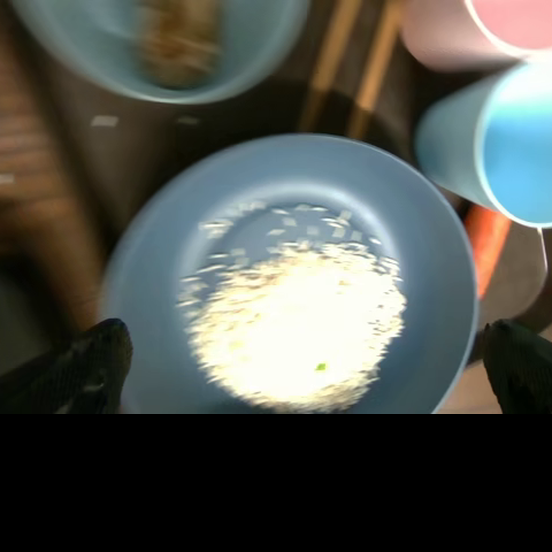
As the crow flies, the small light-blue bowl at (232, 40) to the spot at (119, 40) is 2.3in.
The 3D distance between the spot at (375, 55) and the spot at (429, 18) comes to 1.8in.
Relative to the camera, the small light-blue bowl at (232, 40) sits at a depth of 7.9in.
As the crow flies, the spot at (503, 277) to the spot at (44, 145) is 12.3in.
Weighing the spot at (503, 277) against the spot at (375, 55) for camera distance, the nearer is the spot at (375, 55).
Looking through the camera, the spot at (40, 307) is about 8.6in away.
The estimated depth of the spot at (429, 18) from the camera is 7.2in.
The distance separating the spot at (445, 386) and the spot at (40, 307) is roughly 9.5in.
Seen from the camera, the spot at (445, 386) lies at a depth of 8.6in.
